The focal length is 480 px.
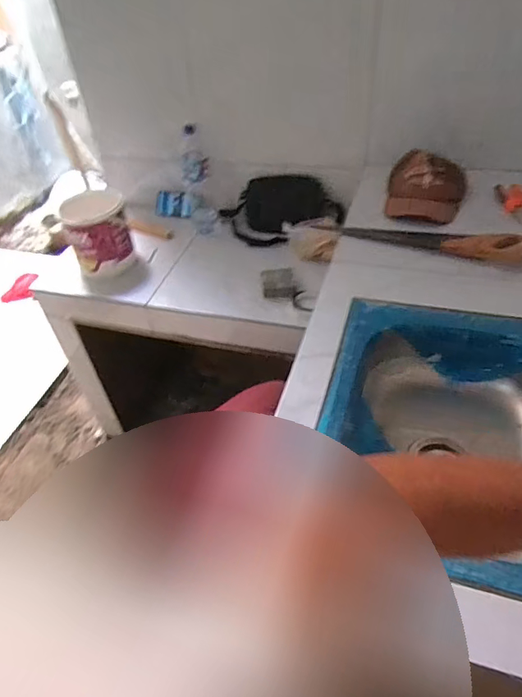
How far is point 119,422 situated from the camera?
1.77m

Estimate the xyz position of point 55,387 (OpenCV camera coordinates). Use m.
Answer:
(-0.930, 0.178, 2.144)

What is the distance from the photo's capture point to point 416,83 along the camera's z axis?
131.7 cm

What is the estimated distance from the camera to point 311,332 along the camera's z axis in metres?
0.87

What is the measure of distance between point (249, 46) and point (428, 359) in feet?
3.43

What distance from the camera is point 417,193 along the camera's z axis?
3.781 feet

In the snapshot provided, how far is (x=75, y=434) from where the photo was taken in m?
1.94

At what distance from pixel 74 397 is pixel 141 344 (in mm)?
574

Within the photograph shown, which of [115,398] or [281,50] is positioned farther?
[115,398]

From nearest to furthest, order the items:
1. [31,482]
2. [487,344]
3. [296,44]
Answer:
[487,344] → [296,44] → [31,482]

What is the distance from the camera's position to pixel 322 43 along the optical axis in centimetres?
132.5

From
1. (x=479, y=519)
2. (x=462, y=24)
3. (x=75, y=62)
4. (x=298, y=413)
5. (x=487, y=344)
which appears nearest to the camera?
(x=479, y=519)

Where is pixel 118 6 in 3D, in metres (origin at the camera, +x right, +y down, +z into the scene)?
(-0.424, -1.014, 1.443)

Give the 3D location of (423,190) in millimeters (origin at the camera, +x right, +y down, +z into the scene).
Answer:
(381, -371, 1147)

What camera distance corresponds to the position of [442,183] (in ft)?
3.77

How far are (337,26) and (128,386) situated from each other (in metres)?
1.29

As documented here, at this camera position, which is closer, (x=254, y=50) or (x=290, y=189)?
(x=254, y=50)

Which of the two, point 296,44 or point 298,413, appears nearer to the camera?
point 298,413

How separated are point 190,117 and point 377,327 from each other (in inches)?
40.84

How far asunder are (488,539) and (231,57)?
1478 mm

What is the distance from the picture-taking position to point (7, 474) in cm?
185.8

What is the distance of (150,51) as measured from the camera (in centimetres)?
153.1

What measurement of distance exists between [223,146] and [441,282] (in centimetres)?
90.5
